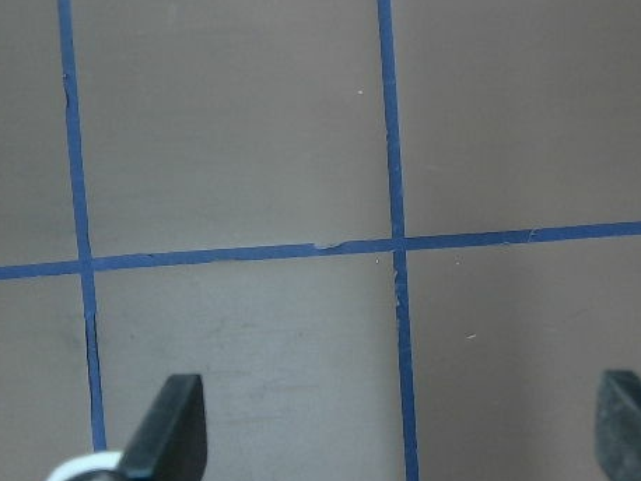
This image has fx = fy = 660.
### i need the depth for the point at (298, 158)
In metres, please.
0.488

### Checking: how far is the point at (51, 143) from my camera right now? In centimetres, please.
50.0

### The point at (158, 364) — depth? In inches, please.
20.0

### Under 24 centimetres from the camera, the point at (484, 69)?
Nope.

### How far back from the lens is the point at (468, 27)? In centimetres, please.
47.2

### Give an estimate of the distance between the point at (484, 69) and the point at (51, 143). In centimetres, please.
32.8

